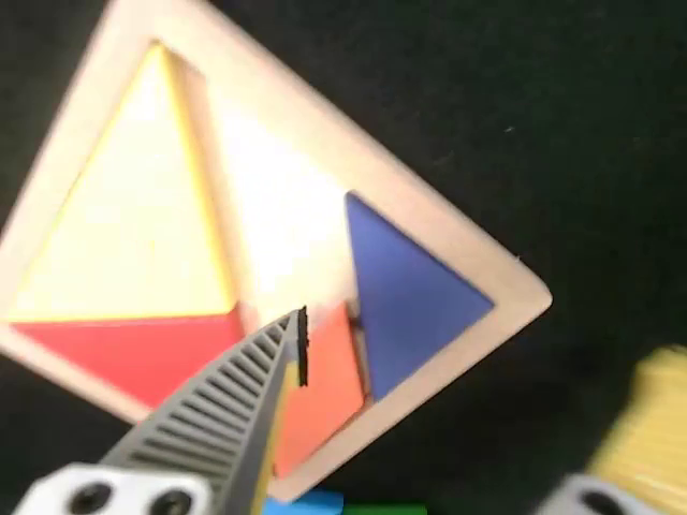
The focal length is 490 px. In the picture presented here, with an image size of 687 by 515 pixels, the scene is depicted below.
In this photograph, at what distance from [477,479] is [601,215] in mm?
104

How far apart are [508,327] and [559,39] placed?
72 mm

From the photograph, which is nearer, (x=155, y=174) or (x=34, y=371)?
(x=155, y=174)

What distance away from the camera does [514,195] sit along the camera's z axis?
0.123 meters

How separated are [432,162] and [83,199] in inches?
3.60

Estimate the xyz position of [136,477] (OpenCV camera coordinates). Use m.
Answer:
(-0.029, 0.033, 0.072)

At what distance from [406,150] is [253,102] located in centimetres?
3.8

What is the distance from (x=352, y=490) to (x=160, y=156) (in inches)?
5.38

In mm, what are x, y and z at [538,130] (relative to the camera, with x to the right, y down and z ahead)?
(48, -28, 115)

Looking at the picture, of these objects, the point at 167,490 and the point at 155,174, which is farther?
the point at 155,174

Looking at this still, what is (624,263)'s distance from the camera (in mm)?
129

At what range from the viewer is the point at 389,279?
0.132 meters

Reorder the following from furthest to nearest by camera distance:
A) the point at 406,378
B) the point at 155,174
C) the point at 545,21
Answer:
the point at 406,378 → the point at 155,174 → the point at 545,21

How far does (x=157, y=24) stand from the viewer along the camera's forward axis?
108 millimetres

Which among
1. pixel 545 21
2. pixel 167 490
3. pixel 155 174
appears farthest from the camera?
pixel 155 174

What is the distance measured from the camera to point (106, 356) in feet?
0.504

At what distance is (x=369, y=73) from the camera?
111mm

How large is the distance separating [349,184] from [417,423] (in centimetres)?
8.8

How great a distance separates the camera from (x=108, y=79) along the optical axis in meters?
0.115

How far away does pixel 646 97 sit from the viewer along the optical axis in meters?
0.109

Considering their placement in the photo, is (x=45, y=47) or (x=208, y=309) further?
(x=208, y=309)

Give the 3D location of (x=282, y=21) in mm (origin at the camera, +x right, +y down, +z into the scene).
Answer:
(-11, -50, 108)

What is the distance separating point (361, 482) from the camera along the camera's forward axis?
179mm
